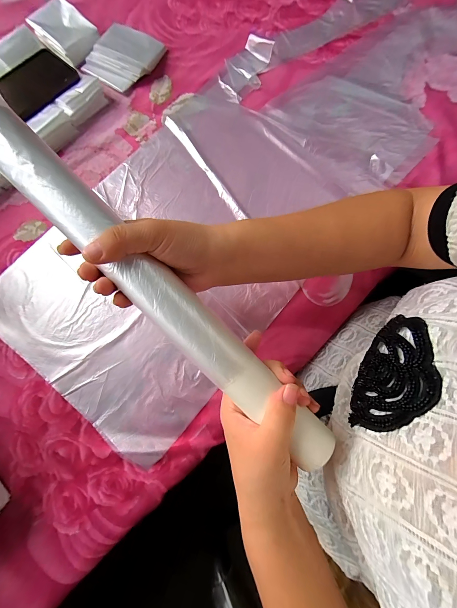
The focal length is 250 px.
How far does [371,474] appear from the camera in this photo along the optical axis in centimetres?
17.2

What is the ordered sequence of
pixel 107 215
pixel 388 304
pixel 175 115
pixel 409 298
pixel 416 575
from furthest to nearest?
pixel 175 115, pixel 388 304, pixel 409 298, pixel 107 215, pixel 416 575

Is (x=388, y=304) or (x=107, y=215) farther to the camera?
(x=388, y=304)

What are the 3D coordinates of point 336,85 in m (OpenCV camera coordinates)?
(0.161, -0.326, 0.377)

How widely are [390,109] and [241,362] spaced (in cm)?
43.3

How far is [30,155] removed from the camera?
0.181 metres

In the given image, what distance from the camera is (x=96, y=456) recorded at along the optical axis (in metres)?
0.277

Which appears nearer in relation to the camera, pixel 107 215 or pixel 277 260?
pixel 107 215

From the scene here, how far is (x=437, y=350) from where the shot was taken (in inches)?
7.04

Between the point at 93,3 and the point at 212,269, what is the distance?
0.552 m

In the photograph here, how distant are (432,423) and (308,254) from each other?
15.2cm

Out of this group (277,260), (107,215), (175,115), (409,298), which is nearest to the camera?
(107,215)

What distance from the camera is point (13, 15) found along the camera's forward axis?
1.335 feet

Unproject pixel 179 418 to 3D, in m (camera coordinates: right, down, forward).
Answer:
(-0.057, 0.133, 0.292)

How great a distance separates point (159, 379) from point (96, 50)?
475mm

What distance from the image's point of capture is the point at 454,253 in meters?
0.206

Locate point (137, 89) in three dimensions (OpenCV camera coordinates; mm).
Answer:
(-136, -320, 378)

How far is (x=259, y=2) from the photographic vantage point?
0.408 meters

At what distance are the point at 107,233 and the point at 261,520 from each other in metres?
0.231

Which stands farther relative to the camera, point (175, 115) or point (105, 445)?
point (175, 115)

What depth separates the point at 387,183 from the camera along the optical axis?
347 mm

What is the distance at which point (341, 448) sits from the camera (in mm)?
221

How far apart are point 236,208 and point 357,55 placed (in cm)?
31.8
